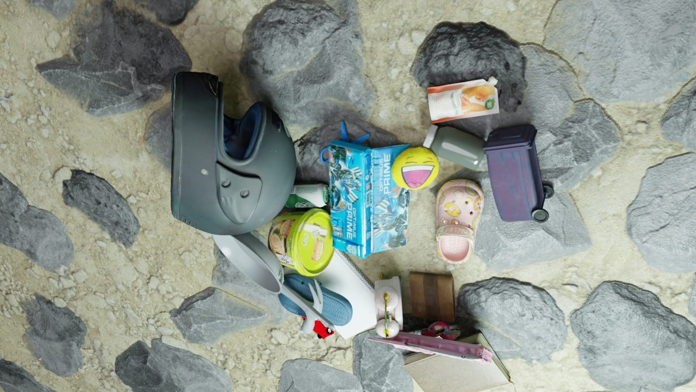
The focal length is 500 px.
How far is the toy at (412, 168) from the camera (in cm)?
97.4
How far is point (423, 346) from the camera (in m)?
1.06
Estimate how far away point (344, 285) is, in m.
1.20
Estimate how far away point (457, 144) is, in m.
0.90
